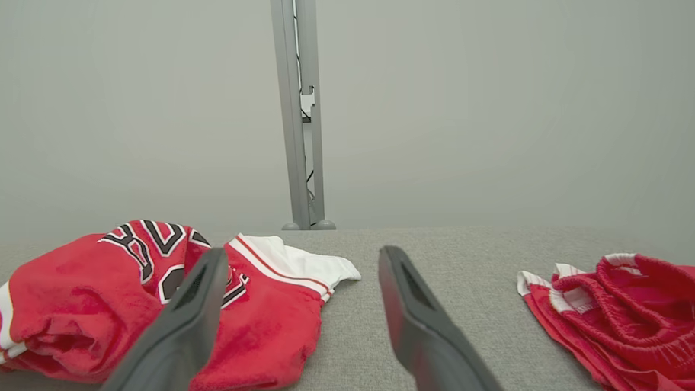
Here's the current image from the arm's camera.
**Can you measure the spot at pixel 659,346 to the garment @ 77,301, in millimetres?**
About 336 millimetres

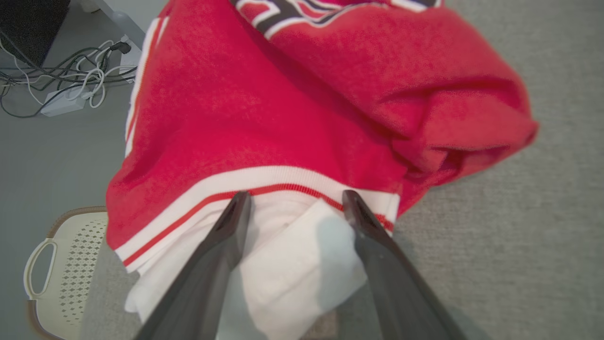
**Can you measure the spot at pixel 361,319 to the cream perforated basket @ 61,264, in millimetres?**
About 713 millimetres

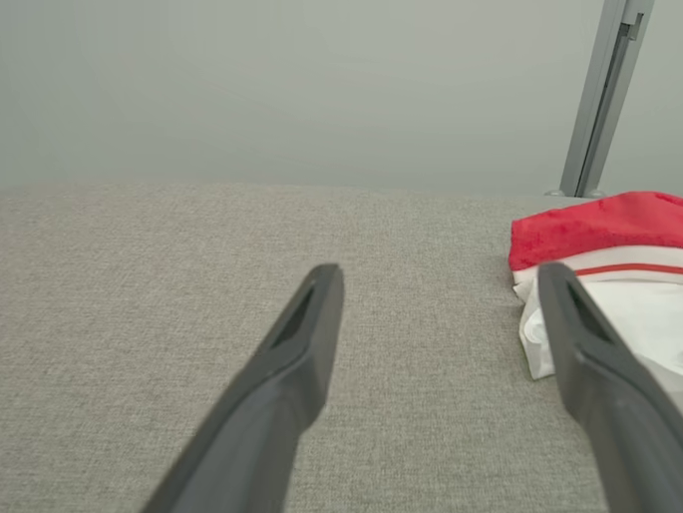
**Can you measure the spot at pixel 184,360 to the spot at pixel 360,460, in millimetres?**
About 102 millimetres

